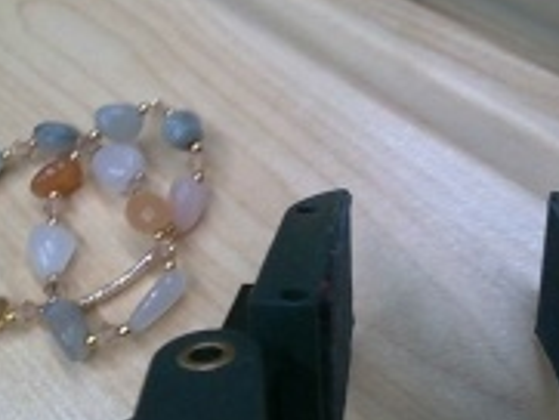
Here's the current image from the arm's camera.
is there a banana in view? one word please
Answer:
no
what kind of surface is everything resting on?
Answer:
it's a pale, light-coloured wood-grain surface.
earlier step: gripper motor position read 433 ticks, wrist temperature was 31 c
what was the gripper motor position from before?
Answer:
433 ticks
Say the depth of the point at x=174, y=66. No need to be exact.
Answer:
6 inches
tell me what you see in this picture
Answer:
a string of smooth multicoloured stones with small gold beads lies on the left, with dark gripper parts in the foreground.
